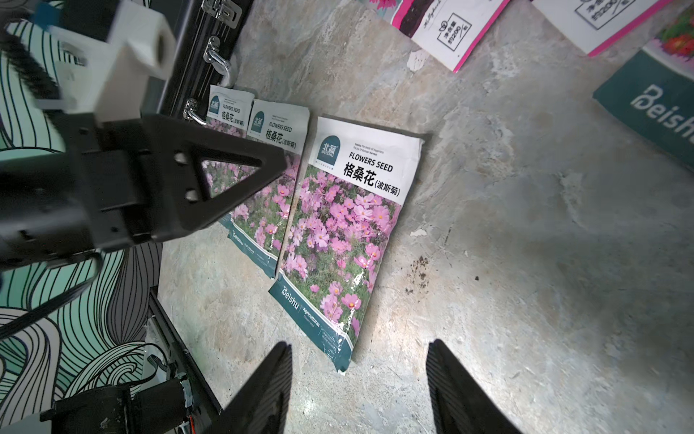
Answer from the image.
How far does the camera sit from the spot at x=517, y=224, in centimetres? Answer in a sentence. The estimated depth of the spot at x=517, y=224 from the camera is 12.9 centimetres.
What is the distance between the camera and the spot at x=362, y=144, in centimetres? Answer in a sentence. In camera coordinates, the spot at x=362, y=144 has a depth of 19.4 centimetres.
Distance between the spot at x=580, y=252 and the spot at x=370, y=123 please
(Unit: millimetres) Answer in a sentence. Measured in 3D, the distance from the spot at x=580, y=252 to the spot at x=370, y=123 is 147 millimetres.
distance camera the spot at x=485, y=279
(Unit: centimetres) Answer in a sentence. Looking through the camera, the spot at x=485, y=279 is about 13.7 centimetres away.
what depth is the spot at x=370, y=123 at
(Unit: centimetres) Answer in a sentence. The spot at x=370, y=123 appears at a camera distance of 19.2 centimetres.
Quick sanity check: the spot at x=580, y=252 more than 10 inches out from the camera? no
